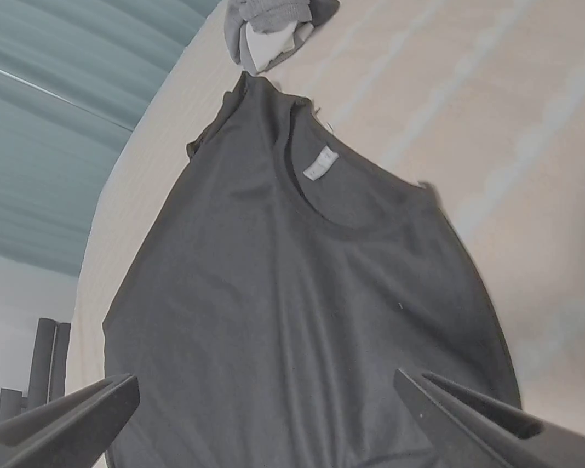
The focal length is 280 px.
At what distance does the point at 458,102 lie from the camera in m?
0.169

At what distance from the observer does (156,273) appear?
398 millimetres

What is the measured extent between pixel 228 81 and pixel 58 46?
4.483 ft

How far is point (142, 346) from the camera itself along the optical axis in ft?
1.176

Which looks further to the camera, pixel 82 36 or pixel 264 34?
pixel 82 36

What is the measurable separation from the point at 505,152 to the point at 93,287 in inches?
38.70

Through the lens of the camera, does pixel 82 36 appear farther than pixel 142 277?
Yes

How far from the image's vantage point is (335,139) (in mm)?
237

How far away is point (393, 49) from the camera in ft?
0.733

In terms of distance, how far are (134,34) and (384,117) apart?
1558 millimetres

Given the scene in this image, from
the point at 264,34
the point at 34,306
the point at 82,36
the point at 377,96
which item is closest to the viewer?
the point at 377,96

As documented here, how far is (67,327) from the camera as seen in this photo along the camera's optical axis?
1877mm

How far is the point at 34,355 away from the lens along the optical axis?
5.106 feet

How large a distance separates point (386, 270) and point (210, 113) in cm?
43.1

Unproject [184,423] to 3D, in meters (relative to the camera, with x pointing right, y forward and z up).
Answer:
(-0.107, 0.246, -0.196)

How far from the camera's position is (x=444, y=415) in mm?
63

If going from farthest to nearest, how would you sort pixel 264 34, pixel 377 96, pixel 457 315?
1. pixel 264 34
2. pixel 377 96
3. pixel 457 315

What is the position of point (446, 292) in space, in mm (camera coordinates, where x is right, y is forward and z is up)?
(83, 142, -31)

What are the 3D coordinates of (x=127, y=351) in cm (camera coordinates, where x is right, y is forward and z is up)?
(-26.5, 39.4, -19.3)

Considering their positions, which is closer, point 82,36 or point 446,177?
point 446,177

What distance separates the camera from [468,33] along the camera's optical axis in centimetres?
17.3

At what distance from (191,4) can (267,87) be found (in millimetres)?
1336

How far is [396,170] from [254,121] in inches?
7.73
